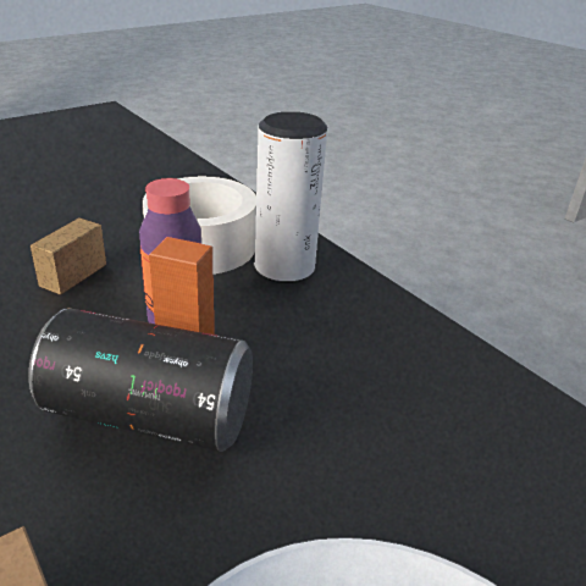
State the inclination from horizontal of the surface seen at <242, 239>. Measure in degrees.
90 deg
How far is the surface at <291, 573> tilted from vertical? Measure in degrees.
63 deg
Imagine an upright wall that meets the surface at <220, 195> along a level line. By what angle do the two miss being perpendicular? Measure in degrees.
90 deg
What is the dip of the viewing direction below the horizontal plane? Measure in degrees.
34 deg
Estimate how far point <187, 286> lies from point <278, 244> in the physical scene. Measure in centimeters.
13.3 cm
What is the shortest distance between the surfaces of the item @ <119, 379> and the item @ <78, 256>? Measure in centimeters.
9.8 cm
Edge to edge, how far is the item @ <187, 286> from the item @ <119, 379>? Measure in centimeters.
1.4 cm
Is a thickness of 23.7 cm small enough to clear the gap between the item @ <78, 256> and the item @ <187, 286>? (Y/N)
N
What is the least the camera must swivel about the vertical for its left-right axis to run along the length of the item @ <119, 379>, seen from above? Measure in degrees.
12 deg
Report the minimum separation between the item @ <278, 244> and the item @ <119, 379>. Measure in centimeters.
13.9 cm
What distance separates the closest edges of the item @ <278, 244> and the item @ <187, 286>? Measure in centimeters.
10.3 cm
